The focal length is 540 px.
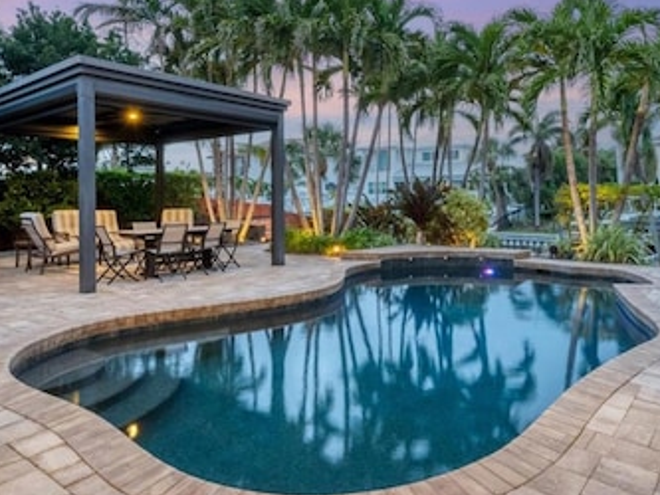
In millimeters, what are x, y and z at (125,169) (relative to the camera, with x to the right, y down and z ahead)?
(-6105, -2458, 16588)

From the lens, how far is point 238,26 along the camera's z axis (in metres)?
13.2

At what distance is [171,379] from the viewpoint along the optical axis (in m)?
5.55

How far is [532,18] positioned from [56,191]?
41.4 ft

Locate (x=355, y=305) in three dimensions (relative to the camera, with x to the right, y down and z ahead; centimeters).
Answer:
(45, 91, 904)

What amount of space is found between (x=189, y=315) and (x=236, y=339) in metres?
0.79

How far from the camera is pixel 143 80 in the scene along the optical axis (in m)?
8.49

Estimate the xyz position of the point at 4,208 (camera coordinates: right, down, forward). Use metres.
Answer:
(-7.90, -1.04, 13.75)

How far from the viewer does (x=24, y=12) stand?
46.0 ft

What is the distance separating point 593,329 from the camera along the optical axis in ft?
23.6

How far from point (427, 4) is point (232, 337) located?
1075 cm

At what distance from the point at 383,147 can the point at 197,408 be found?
38.1 m

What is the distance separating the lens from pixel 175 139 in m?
13.8

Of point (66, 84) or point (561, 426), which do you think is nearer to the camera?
point (561, 426)

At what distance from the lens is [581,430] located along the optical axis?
131 inches

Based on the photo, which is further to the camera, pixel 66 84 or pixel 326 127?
pixel 326 127

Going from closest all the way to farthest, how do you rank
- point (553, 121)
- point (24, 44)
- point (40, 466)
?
point (40, 466) < point (24, 44) < point (553, 121)

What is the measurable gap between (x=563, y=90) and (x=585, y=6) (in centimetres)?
179

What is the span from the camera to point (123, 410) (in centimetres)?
477

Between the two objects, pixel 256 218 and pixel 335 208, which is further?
pixel 256 218

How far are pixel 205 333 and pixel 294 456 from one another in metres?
3.38

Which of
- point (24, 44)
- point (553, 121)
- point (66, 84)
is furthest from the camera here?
point (553, 121)

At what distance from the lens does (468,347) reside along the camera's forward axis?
6605 mm
